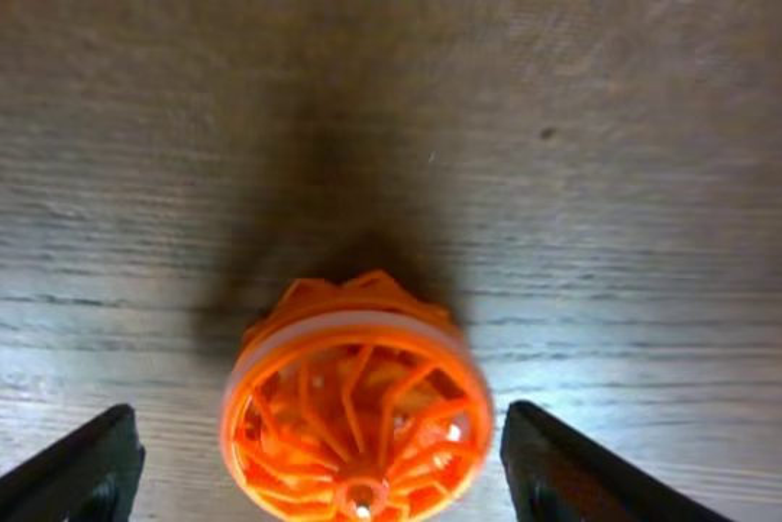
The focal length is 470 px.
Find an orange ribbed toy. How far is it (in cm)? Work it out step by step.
Pixel: (358, 412)
Opposite edges: (227, 394), (489, 398)
Apparent size = √((489 - 227)² + (398 - 394)²) = 262 px
Real size ≈ 4.7 cm
Distance from the camera = focal length × real size / apparent size = 470 × 4.7 / 262 = 8.4 cm
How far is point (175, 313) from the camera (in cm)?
10.4
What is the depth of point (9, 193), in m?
0.09
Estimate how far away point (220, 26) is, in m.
0.08
